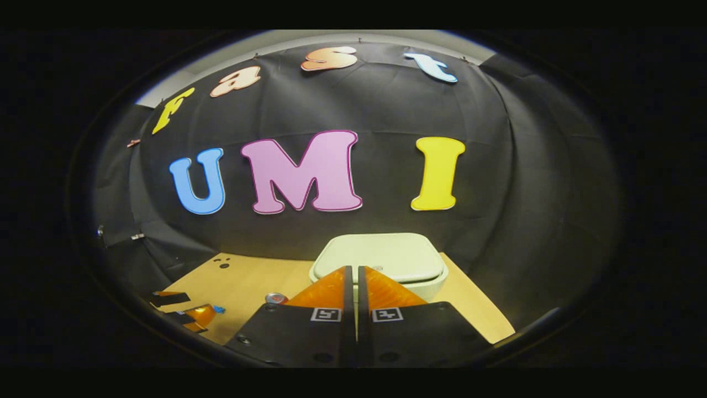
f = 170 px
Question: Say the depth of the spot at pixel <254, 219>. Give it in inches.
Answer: 21.8 inches

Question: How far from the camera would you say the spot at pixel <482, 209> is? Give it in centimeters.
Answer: 52.2 centimeters

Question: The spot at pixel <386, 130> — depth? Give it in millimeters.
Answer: 425 millimeters

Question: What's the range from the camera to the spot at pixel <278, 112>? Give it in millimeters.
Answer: 385 millimeters

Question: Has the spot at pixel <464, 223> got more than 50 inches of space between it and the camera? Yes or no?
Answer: no

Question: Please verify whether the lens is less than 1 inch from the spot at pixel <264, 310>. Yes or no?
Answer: no

